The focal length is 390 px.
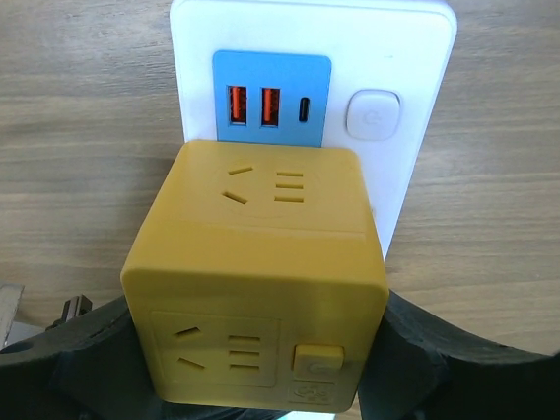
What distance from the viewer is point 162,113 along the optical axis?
205mm

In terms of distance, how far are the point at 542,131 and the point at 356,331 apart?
169mm

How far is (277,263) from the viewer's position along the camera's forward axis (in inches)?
3.39

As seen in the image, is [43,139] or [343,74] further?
[43,139]

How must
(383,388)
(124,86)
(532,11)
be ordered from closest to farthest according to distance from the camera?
1. (383,388)
2. (532,11)
3. (124,86)

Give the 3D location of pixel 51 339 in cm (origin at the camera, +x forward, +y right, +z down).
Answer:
(8.0, -4.8, 2.7)

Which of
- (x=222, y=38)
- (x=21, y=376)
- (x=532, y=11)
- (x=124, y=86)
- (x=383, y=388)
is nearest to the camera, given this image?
(x=21, y=376)

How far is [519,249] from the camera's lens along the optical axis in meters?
0.230

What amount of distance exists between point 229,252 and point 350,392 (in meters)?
0.057

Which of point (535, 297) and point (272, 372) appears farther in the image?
point (535, 297)

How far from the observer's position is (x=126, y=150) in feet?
0.709

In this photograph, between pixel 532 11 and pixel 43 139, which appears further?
pixel 43 139

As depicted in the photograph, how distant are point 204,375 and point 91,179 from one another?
0.163 metres

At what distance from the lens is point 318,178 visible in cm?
11.3

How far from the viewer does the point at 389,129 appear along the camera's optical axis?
126 mm

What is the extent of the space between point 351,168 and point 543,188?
15.3 cm

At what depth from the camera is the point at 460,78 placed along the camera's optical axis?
0.616 feet

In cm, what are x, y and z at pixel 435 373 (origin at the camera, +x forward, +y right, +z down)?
(6.0, 2.4, 2.6)

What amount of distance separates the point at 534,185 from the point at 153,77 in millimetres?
209

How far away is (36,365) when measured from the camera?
0.197 ft

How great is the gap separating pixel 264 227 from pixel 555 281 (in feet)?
0.754

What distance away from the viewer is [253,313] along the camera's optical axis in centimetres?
9.0

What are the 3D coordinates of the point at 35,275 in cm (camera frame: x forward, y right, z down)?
(26.4, -16.9, 4.5)
